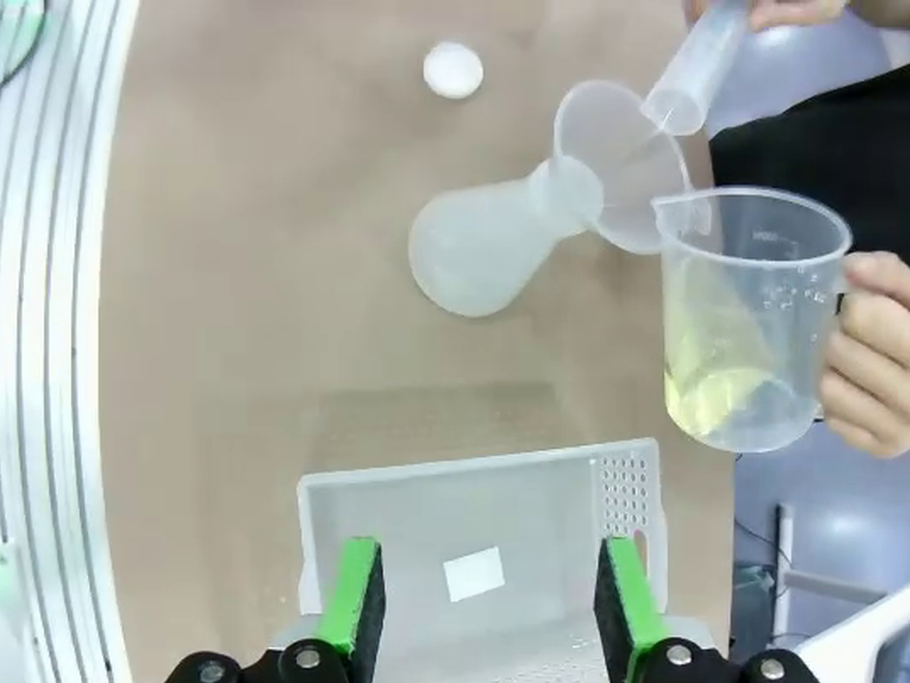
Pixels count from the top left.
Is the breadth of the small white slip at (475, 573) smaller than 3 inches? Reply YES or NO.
YES
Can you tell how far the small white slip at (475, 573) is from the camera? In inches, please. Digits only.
19.8
